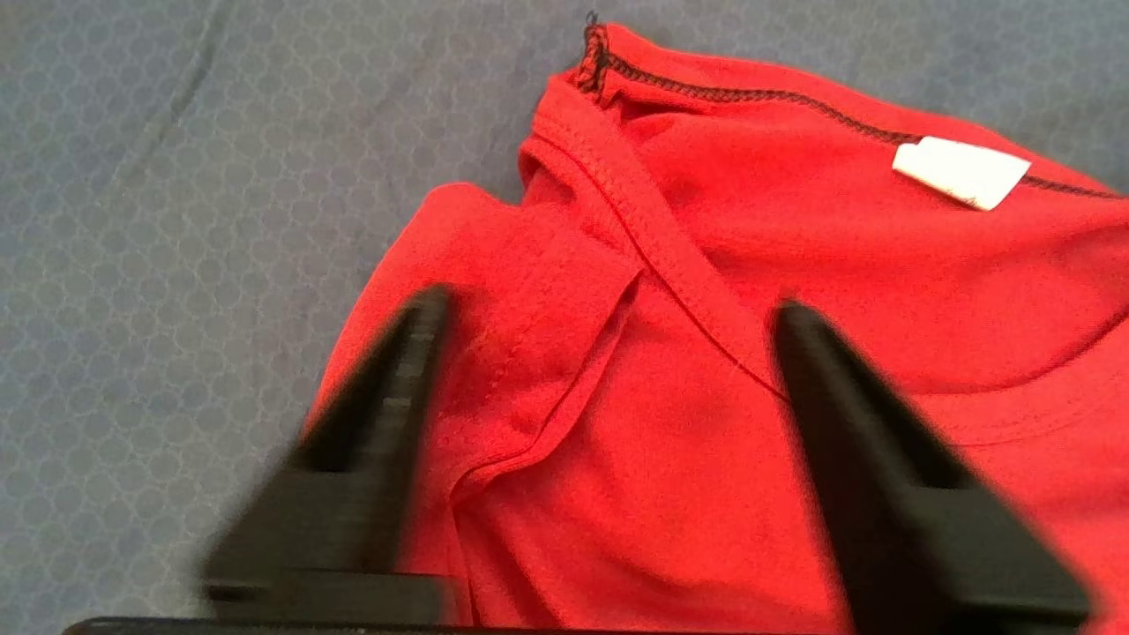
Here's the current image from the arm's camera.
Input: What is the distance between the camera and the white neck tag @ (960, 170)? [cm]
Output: It's 16 centimeters away.
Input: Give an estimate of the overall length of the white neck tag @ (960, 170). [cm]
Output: I'd guess 3 centimeters.
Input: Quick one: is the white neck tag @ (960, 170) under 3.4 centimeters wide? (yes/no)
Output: yes
